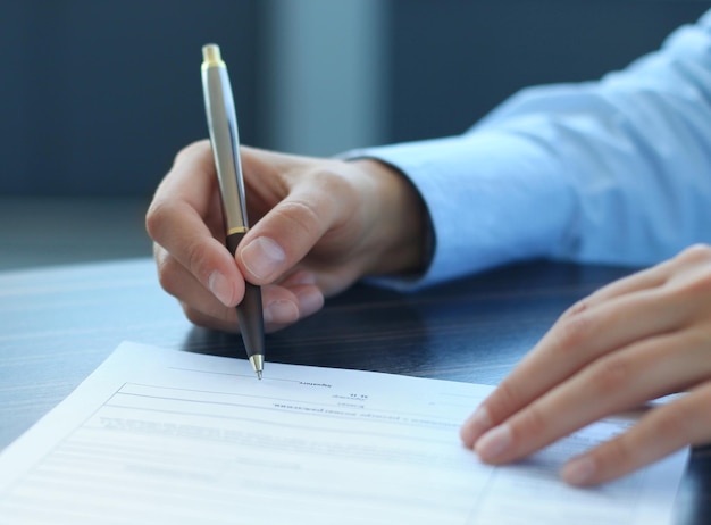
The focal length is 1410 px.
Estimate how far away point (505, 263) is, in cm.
65.9
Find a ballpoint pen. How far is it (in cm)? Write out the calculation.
Location: (231, 192)
Endpoints: (210, 44), (260, 378)
Span in the image = √((260 - 210)² + (378 - 44)²) = 338 px
True span ≈ 13.2 cm
Depth = focal length × true span / span in the image = 1410 × 13.2 / 338 = 55.1 cm
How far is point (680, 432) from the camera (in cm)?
41.3
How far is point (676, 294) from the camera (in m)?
0.441
